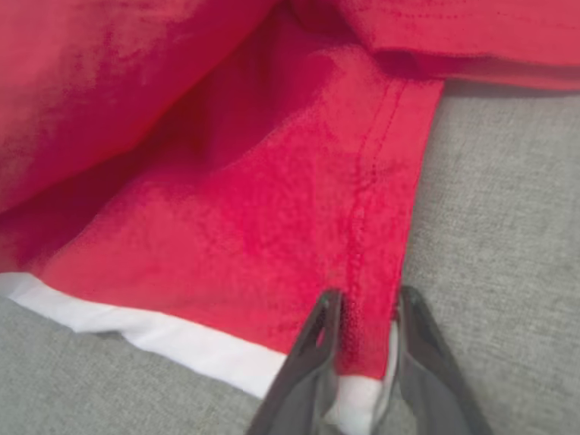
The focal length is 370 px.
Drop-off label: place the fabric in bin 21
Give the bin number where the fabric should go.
Bin 21
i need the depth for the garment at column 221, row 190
Approximately 0.129 m.
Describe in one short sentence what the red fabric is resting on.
The red fabric is lying on a grey surface.
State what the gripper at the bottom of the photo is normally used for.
It is used for grasping and moving objects.
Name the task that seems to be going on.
Folding or handling cloth
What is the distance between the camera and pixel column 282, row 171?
Approximately 0.119 m.
